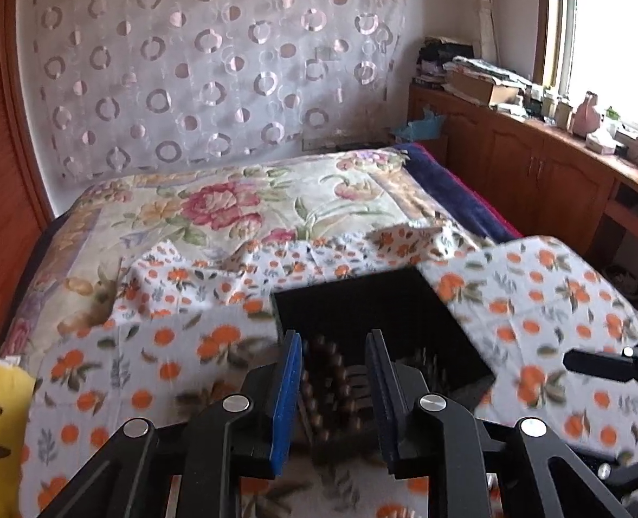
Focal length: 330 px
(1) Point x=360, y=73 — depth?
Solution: Depth: 184.4 cm.
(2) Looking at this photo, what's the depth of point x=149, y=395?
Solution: The camera is 23.8 cm from point x=149, y=395.
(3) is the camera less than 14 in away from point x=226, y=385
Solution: Yes.
